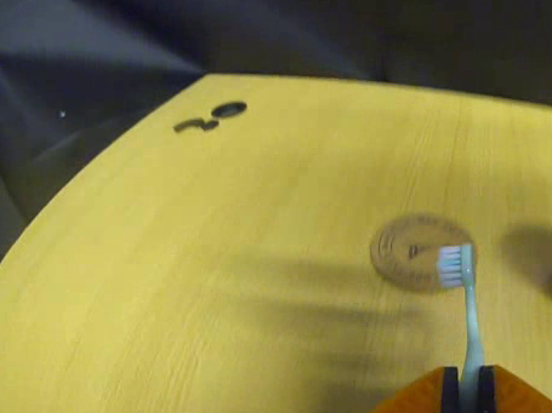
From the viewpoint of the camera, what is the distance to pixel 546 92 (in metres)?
0.441

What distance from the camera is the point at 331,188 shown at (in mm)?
405

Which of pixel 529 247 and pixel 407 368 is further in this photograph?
pixel 529 247

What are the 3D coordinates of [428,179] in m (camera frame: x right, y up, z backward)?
(0.162, 0.033, -0.390)

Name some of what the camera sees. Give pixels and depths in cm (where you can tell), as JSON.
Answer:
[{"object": "pale blue toothbrush", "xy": [473, 351]}, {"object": "table", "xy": [182, 340], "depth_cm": 29.0}, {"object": "round cork coaster", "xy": [413, 247], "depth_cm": 31.2}]

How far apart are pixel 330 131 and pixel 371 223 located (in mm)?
199

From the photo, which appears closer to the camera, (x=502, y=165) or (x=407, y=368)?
(x=407, y=368)

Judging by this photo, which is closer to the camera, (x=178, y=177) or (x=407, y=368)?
(x=407, y=368)

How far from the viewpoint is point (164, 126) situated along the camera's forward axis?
594 millimetres

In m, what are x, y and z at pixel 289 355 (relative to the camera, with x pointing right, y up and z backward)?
(0.001, -0.118, -0.263)

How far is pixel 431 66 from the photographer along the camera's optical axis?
0.511 meters

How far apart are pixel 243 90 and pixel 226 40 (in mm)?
106

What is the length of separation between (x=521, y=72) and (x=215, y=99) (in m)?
0.493

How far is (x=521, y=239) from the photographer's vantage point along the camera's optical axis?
0.965ft

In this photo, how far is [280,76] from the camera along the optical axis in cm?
68.8

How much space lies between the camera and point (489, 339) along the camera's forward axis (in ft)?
0.751

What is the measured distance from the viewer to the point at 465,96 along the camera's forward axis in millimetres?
536

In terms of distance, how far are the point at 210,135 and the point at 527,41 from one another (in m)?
0.463
